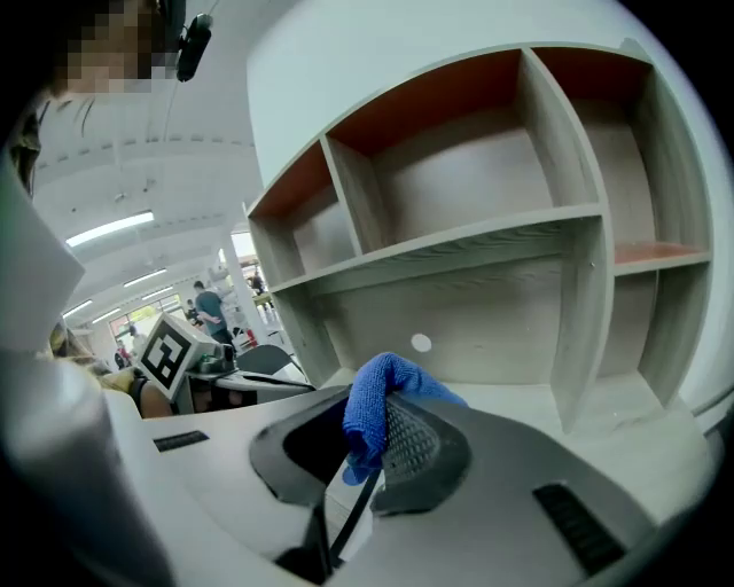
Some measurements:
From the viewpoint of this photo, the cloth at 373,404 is 8.0 cm away.
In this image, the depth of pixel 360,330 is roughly 49.1 cm.
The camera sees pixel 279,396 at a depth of 15.1 cm.
